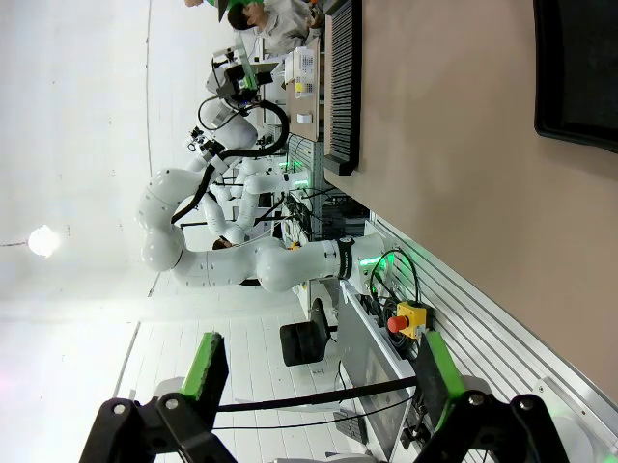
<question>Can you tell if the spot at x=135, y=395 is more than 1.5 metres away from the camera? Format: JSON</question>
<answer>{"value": true}</answer>
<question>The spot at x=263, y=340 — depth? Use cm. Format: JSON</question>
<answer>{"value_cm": 390.6}</answer>
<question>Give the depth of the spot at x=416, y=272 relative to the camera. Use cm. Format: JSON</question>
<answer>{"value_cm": 87.8}</answer>
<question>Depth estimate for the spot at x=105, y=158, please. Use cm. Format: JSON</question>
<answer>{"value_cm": 449.6}</answer>
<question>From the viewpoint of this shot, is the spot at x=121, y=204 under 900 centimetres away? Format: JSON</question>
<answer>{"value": true}</answer>
